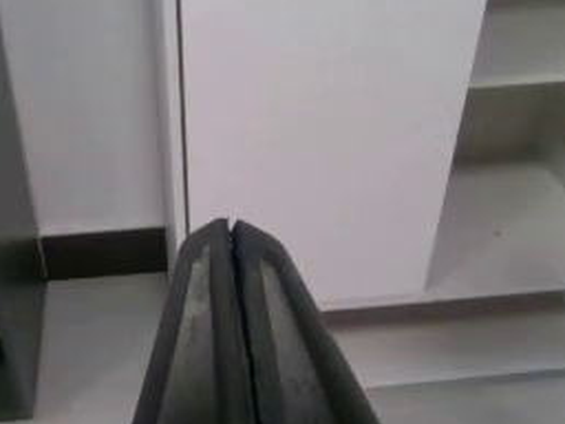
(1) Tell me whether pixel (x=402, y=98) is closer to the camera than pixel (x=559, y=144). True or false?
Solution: true
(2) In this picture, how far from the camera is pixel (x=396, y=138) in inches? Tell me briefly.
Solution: Looking through the camera, pixel (x=396, y=138) is about 25.3 in away.
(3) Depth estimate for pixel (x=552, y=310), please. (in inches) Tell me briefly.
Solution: The range from the camera to pixel (x=552, y=310) is 35.5 in.
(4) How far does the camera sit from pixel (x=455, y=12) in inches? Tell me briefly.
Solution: From where the picture was taken, pixel (x=455, y=12) is about 23.4 in away.
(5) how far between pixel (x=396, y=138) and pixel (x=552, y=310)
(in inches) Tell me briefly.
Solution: The straight-line distance between pixel (x=396, y=138) and pixel (x=552, y=310) is 15.2 in.
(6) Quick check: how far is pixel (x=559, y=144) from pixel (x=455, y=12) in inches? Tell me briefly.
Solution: The estimated distance from pixel (x=455, y=12) to pixel (x=559, y=144) is 14.9 in.
